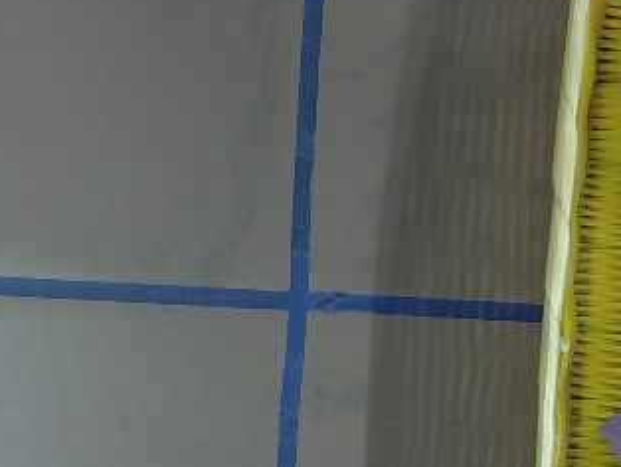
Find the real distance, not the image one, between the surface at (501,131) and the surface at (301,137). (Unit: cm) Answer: 10.6 centimetres
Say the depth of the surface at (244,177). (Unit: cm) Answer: 47.7 centimetres
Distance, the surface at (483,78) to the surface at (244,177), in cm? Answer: 13.6 centimetres
